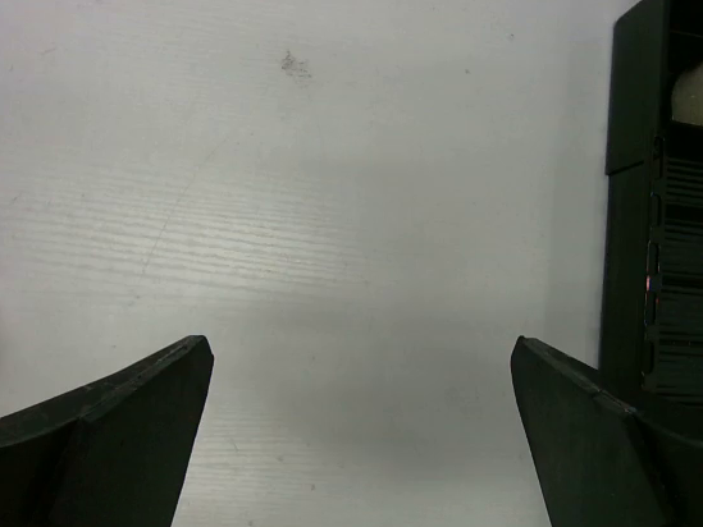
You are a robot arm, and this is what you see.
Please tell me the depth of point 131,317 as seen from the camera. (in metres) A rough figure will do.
0.28
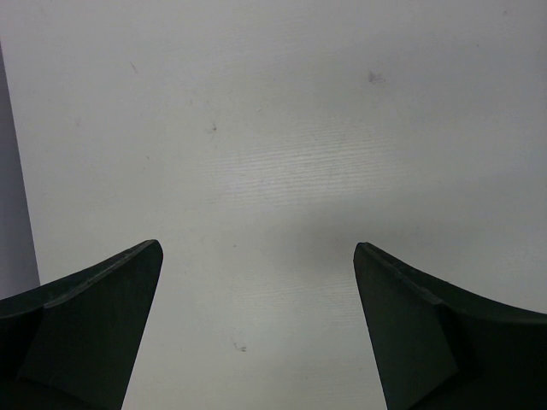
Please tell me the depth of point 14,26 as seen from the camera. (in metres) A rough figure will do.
0.45
